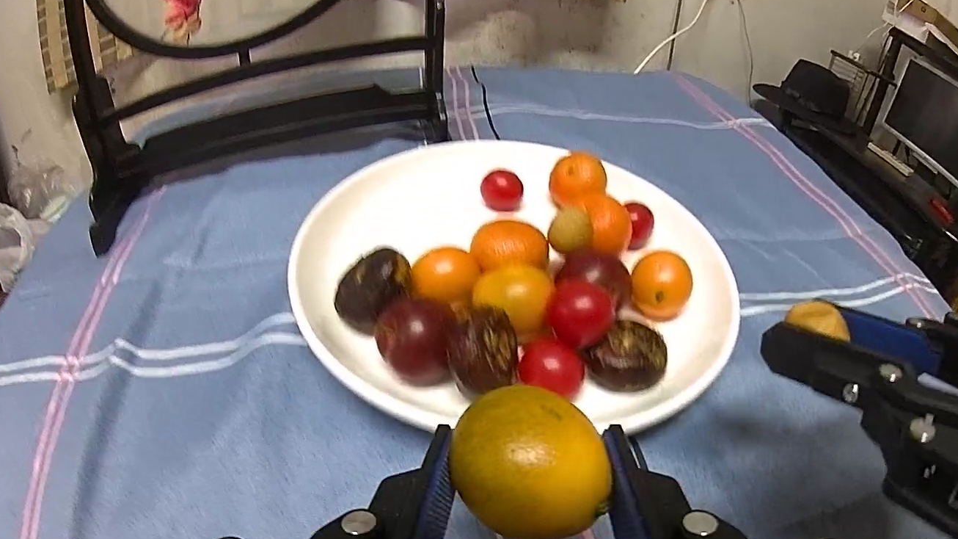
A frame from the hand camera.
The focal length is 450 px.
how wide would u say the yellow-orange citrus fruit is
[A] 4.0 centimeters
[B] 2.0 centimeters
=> [A] 4.0 centimeters
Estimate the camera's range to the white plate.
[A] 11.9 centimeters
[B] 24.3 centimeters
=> [B] 24.3 centimeters
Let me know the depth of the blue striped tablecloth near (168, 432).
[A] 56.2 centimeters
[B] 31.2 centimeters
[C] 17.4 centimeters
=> [C] 17.4 centimeters
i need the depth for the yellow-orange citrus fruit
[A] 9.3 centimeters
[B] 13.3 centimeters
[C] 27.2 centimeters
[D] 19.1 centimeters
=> [A] 9.3 centimeters
